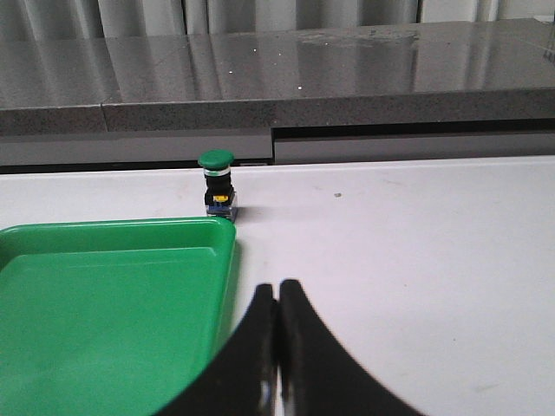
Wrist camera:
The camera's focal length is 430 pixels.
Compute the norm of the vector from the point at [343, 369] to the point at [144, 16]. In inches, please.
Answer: 49.7in
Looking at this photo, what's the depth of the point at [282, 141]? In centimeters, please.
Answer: 60.3cm
